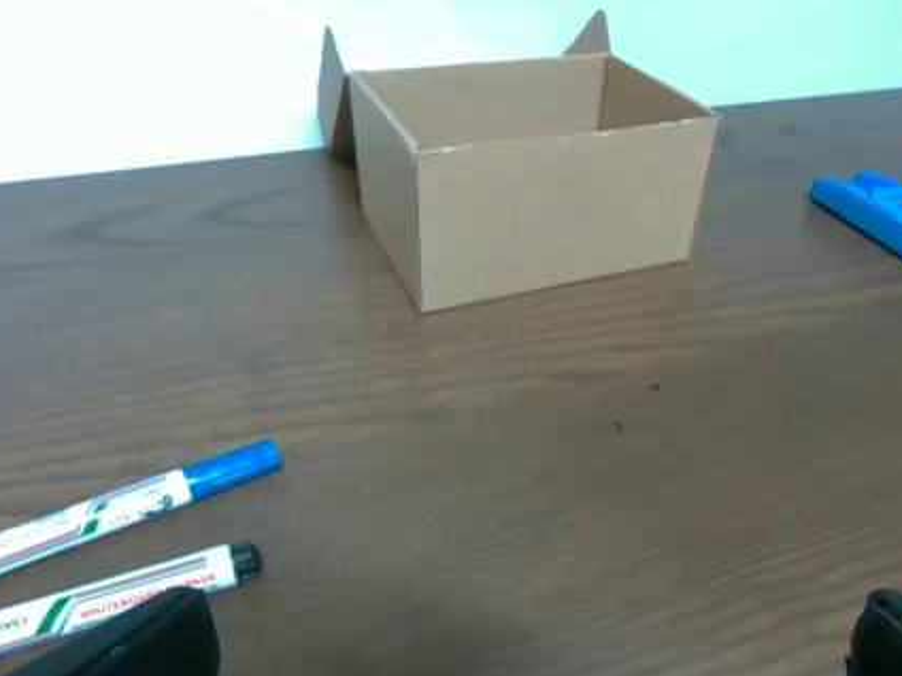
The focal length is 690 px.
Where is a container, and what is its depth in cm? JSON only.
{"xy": [535, 181], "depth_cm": 37.8}
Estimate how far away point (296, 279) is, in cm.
42.7
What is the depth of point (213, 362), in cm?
36.2
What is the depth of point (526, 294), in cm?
42.9
